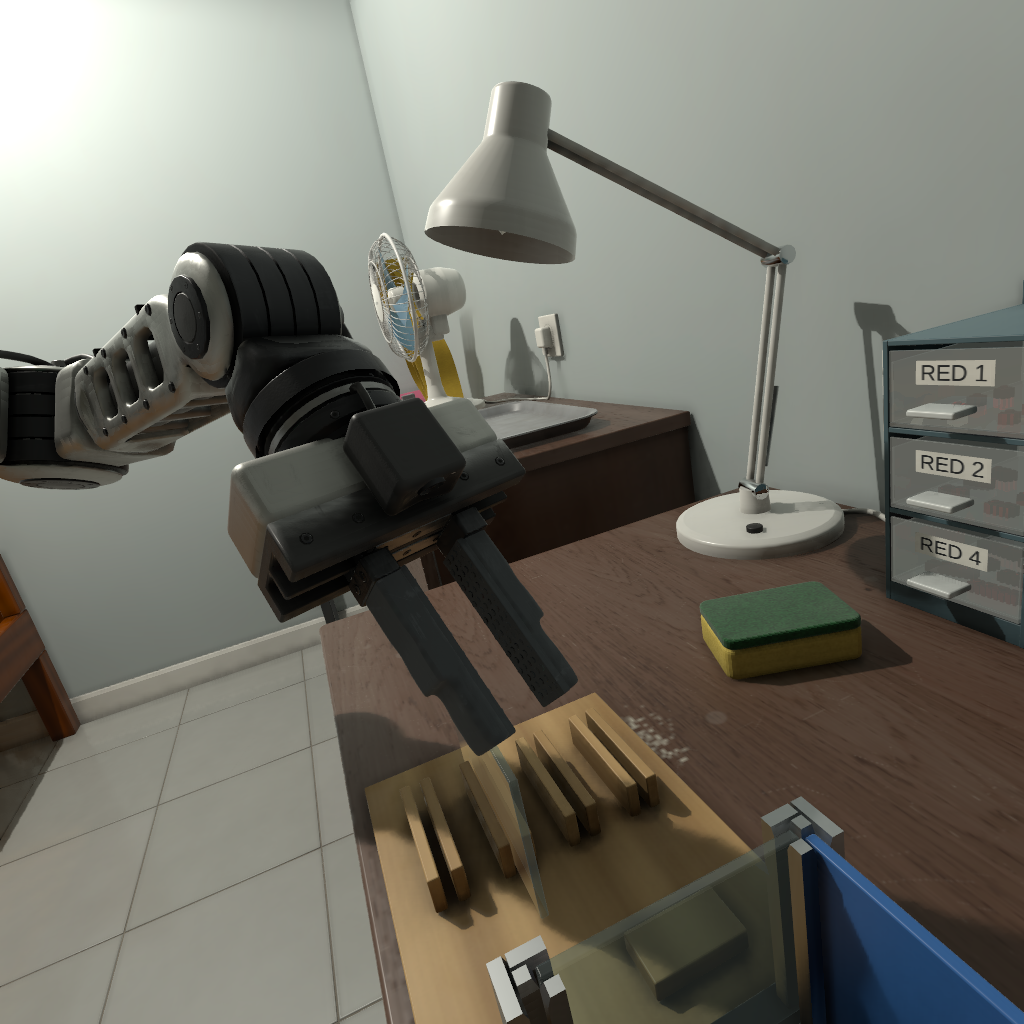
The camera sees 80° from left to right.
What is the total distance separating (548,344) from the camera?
4.097ft

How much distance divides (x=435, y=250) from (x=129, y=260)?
954 mm

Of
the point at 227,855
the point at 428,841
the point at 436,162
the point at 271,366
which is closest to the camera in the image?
the point at 271,366

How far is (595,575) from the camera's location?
63.7cm

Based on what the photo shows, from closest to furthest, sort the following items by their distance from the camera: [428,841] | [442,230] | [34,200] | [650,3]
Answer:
1. [428,841]
2. [442,230]
3. [650,3]
4. [34,200]

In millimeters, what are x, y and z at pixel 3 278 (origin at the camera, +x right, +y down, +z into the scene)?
(-1494, -686, 1796)

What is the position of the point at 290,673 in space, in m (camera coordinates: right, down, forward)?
(-0.788, 0.575, 2.175)

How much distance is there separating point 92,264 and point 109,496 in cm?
72.0

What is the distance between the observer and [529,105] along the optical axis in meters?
0.50

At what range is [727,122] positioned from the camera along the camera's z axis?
27.30 inches

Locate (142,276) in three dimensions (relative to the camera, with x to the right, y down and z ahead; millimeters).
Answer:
(-1157, -738, 1915)

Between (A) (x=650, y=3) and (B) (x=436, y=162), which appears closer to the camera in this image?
(A) (x=650, y=3)

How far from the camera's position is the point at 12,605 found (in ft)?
6.33

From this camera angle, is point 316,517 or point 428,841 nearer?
point 316,517

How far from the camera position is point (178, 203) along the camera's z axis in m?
1.91

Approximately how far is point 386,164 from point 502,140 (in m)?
1.87

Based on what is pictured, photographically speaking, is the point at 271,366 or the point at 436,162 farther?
the point at 436,162

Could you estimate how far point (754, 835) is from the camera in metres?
0.31

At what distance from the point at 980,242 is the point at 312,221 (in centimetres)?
202.4

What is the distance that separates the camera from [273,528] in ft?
0.69

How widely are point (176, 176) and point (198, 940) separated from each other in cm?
204.7

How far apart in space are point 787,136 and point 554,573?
0.51m

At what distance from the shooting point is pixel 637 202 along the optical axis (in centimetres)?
88.5
